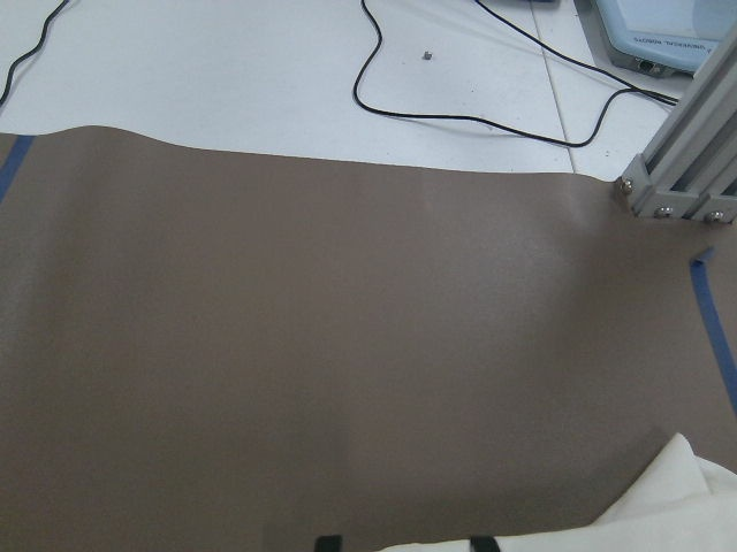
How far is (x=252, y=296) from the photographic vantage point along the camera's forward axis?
0.273m

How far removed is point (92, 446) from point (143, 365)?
40 millimetres

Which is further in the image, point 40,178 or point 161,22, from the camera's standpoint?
point 161,22

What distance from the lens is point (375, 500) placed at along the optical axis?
0.740ft

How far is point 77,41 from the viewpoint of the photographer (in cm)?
50.8

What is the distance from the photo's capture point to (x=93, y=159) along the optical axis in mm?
310

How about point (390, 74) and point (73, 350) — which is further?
point (390, 74)

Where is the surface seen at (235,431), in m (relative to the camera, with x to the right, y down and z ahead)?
(-0.059, 0.067, 0.235)

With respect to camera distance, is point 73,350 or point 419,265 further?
point 419,265

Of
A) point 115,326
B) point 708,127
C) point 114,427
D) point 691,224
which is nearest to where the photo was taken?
point 114,427

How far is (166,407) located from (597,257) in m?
0.244

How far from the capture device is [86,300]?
0.857 ft

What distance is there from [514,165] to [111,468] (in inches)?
15.92

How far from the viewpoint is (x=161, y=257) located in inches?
11.00

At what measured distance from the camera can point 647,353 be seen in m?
0.279

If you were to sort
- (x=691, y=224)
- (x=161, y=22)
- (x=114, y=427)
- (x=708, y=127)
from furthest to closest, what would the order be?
(x=161, y=22) → (x=691, y=224) → (x=708, y=127) → (x=114, y=427)

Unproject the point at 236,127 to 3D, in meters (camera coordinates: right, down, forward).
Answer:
(-0.117, -0.134, 0.472)

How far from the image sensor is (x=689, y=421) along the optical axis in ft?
0.858

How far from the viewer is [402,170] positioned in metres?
0.333

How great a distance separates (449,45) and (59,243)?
1.499 feet

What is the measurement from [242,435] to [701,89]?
0.289m

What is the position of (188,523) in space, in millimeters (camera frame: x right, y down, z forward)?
(-72, 98, 213)

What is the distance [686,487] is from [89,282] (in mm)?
297
